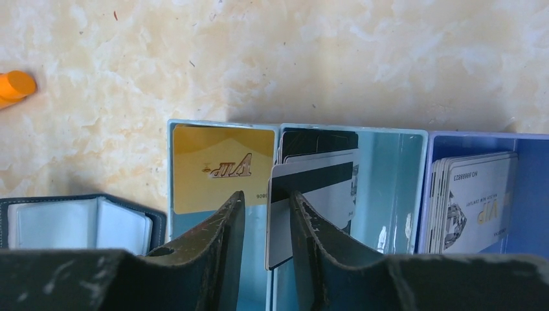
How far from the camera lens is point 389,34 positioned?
7.78 inches

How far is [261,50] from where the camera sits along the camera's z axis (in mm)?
225

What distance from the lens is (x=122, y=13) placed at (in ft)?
0.844

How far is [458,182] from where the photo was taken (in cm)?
13.9

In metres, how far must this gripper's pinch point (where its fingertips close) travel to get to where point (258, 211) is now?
0.094

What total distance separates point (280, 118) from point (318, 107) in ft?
0.106

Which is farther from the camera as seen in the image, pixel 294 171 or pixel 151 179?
pixel 151 179

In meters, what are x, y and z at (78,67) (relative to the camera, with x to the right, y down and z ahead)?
(-0.198, -0.091, 0.280)

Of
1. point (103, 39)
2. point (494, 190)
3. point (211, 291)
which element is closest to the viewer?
point (211, 291)

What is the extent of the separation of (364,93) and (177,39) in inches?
6.57

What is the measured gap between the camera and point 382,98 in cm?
20.4

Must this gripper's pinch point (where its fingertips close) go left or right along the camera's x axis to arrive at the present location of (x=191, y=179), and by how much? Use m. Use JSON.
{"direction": "left", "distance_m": 0.047}

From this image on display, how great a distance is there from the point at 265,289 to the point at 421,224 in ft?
0.522

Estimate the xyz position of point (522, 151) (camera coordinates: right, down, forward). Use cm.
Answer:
(15.6, -0.3, 17.4)

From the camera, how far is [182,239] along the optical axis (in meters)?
0.084

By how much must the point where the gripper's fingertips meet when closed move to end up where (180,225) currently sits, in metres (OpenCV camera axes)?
(-0.056, 0.023, 0.028)

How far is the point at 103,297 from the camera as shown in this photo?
3.0cm

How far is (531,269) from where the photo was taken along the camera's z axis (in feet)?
0.108

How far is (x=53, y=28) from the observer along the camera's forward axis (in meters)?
0.282

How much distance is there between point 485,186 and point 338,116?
10.3 cm

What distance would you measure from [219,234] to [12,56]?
37.0 centimetres

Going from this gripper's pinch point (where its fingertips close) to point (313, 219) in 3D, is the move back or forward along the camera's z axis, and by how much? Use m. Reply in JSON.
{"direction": "back", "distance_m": 0.047}

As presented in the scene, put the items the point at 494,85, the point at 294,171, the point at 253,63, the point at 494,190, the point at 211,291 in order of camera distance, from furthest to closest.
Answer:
the point at 253,63
the point at 494,85
the point at 494,190
the point at 294,171
the point at 211,291

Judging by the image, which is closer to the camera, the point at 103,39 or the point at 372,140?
the point at 372,140

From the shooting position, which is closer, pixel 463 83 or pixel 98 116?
pixel 463 83

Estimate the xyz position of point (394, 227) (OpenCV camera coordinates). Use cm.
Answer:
(8.8, 5.1, 20.6)

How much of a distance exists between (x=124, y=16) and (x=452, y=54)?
0.276m
